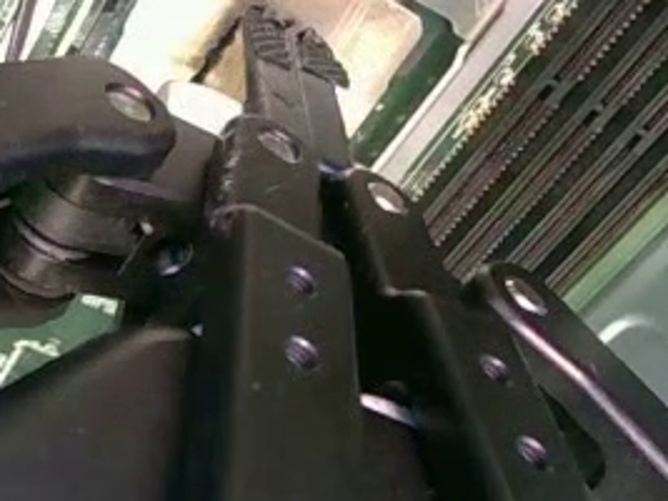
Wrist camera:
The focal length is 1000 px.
Which is nearer in depth, the surface at (454,319) or the surface at (514,494)?
=> surface at (514,494)
Which is nearer in depth, the surface at (328,66) or the surface at (98,366)?
=> surface at (98,366)
Which is nearer in depth, the surface at (271,469) or the surface at (308,274)?
=> surface at (271,469)
Is the gap between the camera and the surface at (339,424) smaller than 10 cm? Yes or no?
=> Yes
I need the actual distance from the surface at (308,274) to the surface at (271,469), not the on-screen one. In cm, please. Leave out the unit.
=> 2.8
If I drew a straight line from the surface at (454,319) to the surface at (339,424), how long would it be? In cm, please. Leave out the unit.
=> 2.7
Please determine how far apart the surface at (98,366) and the surface at (328,66) are. In cm, please. Leave out the unit.
=> 8.9
